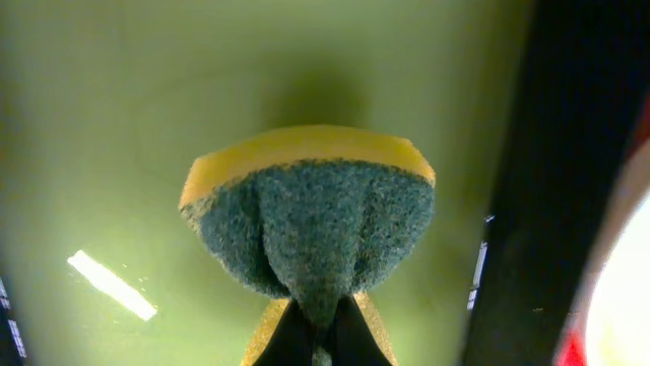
Question: In this picture, how far from the camera is the surface at <514, 17>, in meters? Leave out the unit.
Answer: 0.096

Question: How far into the scene is the surface at <374, 235>, counting from the camera, in meters? Leave out the unit.
Answer: 0.081

Question: Between the surface at <299, 122> and the yellow-and-green sponge @ <310, 219>, which is further from where the shot was taken?
Answer: surface at <299, 122>

Question: is the camera less than 0.057 m away from the surface at <112, 342>
Answer yes or no.
Answer: No

Question: Is the surface at <53, 113> or is the surface at <89, 348> the farther one from the camera?
Answer: surface at <89, 348>

Question: How far off is the surface at <53, 113> from the yellow-and-green sponge @ <310, 219>, in meters? Leave out the unit.
Answer: 0.093

Question: Tell me the distance from the viewpoint to the surface at <612, 348>. (Unit: meters) Leave out the unit.
Answer: 0.135

Question: distance the surface at <374, 235> and the surface at <514, 17>
(Unit: meters) Leave out the unit.
Answer: 0.077

